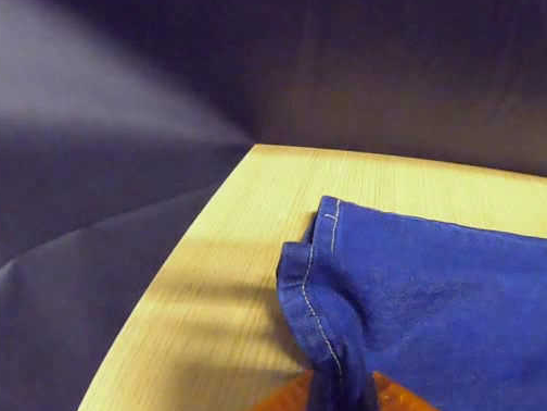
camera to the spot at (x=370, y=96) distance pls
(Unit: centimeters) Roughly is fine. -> 29 cm
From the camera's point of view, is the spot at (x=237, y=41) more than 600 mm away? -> nope
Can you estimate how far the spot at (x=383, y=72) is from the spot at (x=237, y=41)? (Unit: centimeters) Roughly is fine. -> 13 cm
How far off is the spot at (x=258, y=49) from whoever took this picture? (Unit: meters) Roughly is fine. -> 0.27 m
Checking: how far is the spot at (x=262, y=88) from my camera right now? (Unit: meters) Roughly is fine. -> 0.31 m
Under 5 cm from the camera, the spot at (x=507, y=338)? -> nope
